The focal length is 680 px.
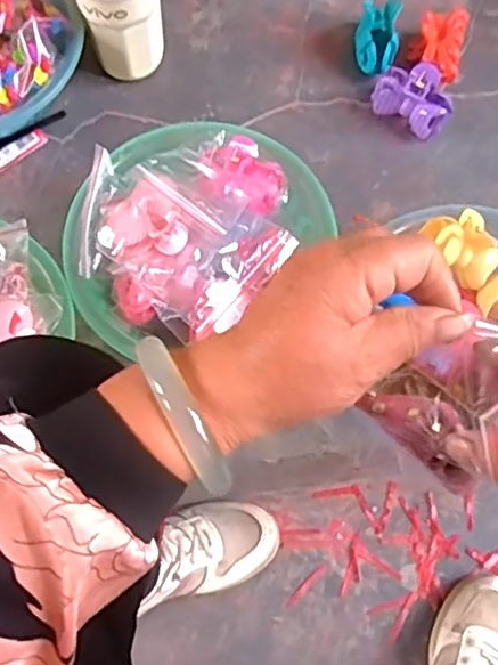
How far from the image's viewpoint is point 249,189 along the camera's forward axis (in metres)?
0.616

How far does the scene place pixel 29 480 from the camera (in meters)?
0.246

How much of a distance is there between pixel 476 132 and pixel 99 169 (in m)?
0.402

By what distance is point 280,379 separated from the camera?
0.271m

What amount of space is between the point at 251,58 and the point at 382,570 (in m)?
0.584

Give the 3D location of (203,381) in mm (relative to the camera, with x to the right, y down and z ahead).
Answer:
(-19, 20, 277)

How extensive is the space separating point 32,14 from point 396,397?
56.0 centimetres

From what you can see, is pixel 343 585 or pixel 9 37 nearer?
pixel 9 37

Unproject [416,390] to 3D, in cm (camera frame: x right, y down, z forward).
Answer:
(7.6, 2.6, 31.2)

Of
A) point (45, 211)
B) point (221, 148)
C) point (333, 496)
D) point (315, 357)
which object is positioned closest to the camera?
point (315, 357)

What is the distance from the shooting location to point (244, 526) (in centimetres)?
72.1

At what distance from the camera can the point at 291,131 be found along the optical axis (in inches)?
28.73

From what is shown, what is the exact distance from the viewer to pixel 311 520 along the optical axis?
775 mm

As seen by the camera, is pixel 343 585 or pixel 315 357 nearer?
pixel 315 357

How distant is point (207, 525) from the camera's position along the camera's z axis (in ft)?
2.331

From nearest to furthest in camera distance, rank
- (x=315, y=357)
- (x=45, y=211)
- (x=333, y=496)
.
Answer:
(x=315, y=357), (x=45, y=211), (x=333, y=496)

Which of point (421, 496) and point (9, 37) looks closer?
point (9, 37)

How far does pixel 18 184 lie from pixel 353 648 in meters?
0.609

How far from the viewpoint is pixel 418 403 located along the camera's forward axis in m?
0.311

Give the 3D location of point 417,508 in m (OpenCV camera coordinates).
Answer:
(0.193, 0.202, 0.786)

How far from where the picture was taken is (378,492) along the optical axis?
31.01 inches

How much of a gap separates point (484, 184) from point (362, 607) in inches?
18.53

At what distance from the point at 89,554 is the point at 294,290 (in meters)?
0.130
